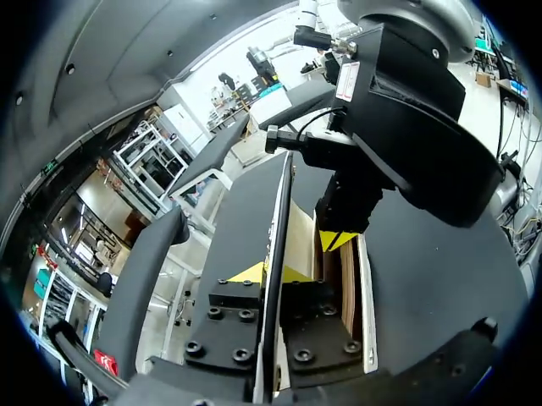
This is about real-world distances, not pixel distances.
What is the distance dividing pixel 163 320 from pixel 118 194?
2328 mm

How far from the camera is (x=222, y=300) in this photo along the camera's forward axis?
2.77 inches

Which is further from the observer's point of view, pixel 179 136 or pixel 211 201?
pixel 179 136

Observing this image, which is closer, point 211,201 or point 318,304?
point 318,304

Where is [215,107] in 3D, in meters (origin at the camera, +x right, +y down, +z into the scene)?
(-1.622, -2.718, 4.568)

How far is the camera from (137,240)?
1176mm

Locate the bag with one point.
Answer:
(363,296)

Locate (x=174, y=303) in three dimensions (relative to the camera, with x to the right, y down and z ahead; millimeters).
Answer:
(-895, 949, 1277)

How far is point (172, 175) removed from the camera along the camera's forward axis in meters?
3.144

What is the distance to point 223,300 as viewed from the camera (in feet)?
0.231

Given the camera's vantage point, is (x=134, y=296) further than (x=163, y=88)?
No

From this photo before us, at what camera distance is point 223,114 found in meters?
4.420

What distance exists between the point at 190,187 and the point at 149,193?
1596 millimetres

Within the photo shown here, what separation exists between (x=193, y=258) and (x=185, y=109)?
13.279ft

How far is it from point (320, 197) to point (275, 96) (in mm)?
1201

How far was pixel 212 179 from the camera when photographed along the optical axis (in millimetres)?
3644

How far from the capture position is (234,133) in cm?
176.6

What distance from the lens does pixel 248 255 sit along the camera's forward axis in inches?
16.25
